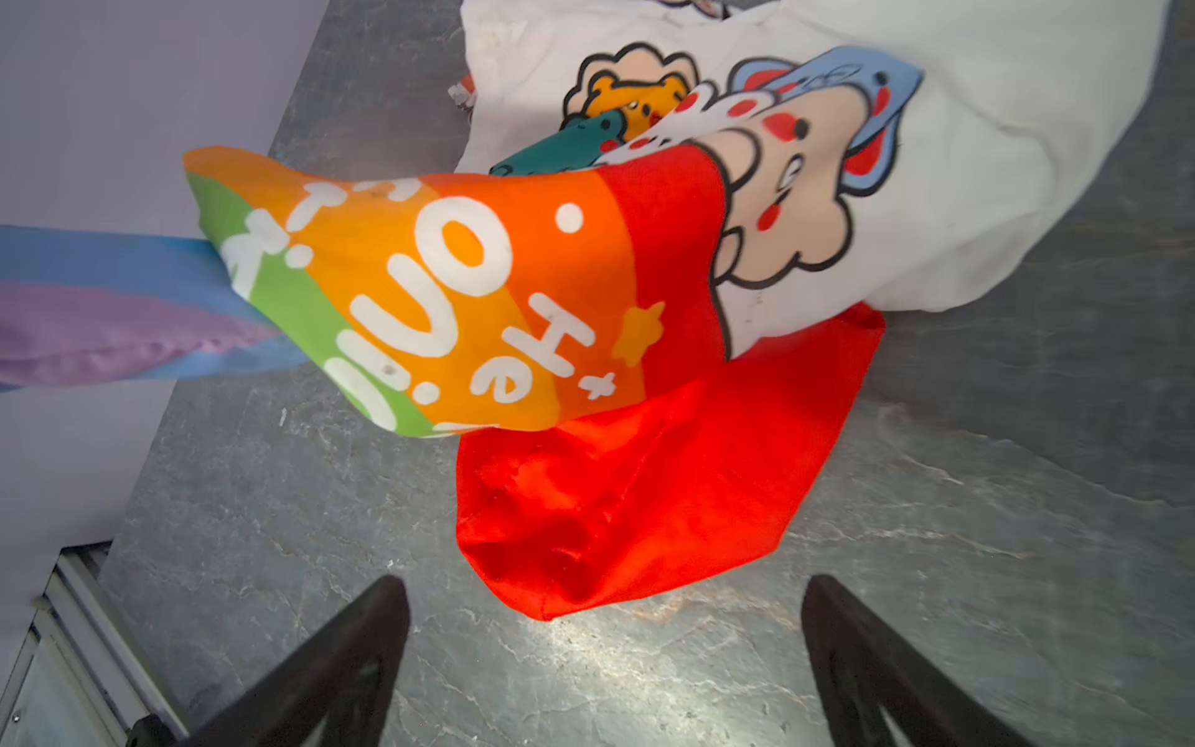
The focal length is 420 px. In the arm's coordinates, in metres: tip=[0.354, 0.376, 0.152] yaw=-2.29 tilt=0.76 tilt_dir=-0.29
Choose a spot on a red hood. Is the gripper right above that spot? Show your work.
Red hood: at (645, 493)
Where the gripper would land: (691, 520)
Error right in the image ~ -0.022 m
Error up in the image ~ 0.011 m
Image right, in the arm's axes = (cos(yaw), sin(yaw)) = (cos(-2.29), sin(-2.29)) = (-0.659, -0.752)
Image up, in the arm's axes = (-sin(yaw), cos(yaw)) = (0.752, -0.659)
Move = error right * image right + error up * image up = -0.022 * (-0.659, -0.752) + 0.011 * (0.752, -0.659) = (0.023, 0.009) m
Target = tip + move = (0.354, 0.376) + (0.023, 0.009) = (0.377, 0.385) m
Distance to move = sqrt(0.023**2 + 0.009**2) = 0.025 m
Lined up (within 0.02 m)? 0.025 >= 0.02, so no
